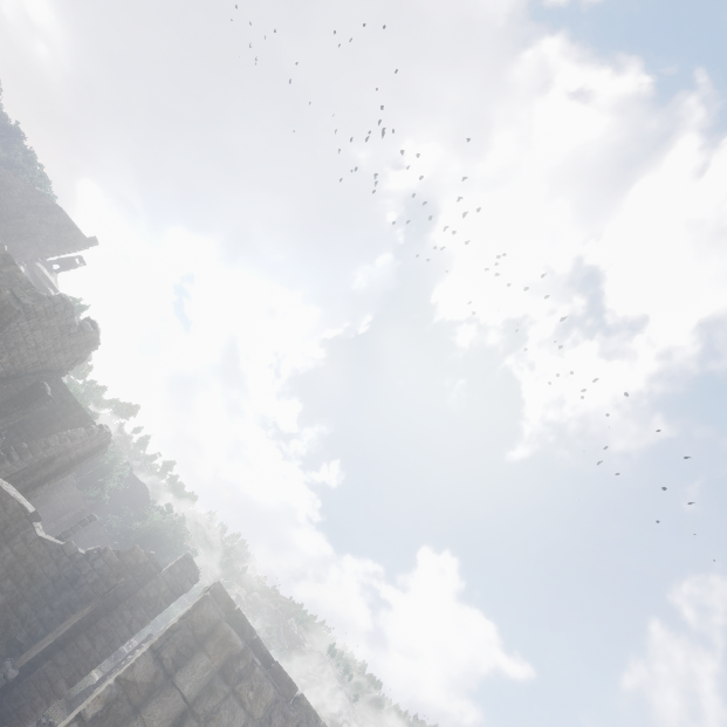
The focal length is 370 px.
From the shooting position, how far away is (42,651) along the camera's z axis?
44.8 ft

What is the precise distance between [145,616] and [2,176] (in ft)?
191

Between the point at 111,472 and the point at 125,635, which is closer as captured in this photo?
the point at 125,635

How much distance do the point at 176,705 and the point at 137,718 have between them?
1.98ft

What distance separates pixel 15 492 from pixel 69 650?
21.7 feet

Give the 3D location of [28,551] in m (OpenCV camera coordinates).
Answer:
(-13.15, 7.39, 14.56)

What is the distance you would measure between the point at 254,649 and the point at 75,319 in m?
12.5

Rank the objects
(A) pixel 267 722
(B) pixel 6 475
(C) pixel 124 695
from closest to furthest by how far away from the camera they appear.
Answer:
(C) pixel 124 695
(A) pixel 267 722
(B) pixel 6 475

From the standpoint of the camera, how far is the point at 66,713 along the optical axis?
66.7 feet

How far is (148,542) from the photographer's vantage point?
41.0m

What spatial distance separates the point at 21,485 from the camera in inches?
850

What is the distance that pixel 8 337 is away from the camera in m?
11.9

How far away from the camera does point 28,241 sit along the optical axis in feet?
159

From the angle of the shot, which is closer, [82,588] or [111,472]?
[82,588]

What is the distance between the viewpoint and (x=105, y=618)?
1464cm

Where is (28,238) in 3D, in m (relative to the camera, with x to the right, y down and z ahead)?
(-43.92, -16.38, 48.58)

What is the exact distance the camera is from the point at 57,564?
14.8 metres

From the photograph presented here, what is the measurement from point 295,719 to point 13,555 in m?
13.9

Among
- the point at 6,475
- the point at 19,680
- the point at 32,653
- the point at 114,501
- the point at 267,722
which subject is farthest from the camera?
the point at 114,501

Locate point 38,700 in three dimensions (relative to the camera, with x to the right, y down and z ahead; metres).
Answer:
(-11.36, 11.75, 12.95)

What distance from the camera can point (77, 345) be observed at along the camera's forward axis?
14654 millimetres

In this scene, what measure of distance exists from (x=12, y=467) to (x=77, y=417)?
276 inches

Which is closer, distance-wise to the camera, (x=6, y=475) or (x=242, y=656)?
(x=242, y=656)
